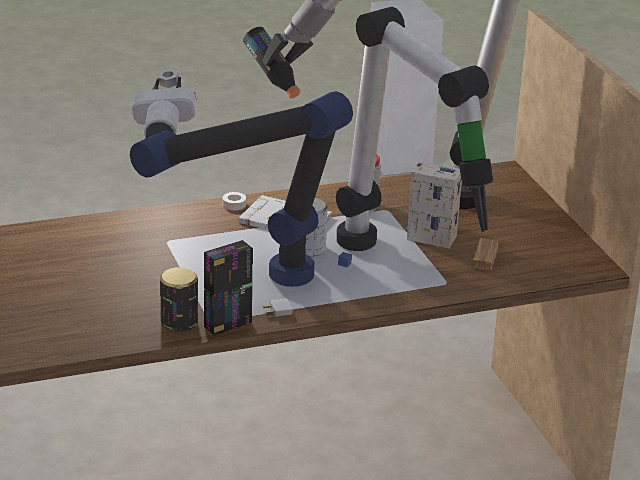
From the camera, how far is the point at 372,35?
10.220 ft

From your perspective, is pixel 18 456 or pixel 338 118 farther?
pixel 18 456

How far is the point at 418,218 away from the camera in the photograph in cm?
340.4

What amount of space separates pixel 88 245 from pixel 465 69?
3.017 feet

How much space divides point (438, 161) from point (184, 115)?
208.3cm

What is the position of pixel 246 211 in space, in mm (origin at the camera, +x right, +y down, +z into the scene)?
(-165, -64, 3502)

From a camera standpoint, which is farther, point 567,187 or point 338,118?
point 567,187

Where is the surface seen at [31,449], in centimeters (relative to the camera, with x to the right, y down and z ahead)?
(-69.4, 50.4, 374.4)

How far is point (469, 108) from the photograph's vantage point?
3.031 m

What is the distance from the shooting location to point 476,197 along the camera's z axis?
3047 mm

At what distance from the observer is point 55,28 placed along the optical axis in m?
6.078

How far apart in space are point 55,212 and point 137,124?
0.673 metres

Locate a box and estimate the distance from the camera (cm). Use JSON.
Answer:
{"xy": [434, 204], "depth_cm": 337.4}

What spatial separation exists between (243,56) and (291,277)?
109.55 inches

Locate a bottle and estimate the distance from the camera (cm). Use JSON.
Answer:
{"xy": [276, 66], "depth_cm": 350.5}

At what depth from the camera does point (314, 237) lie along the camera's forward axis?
10.942 feet

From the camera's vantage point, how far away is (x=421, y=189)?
3.368 metres

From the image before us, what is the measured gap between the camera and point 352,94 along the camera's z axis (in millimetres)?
5625

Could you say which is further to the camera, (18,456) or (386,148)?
(386,148)
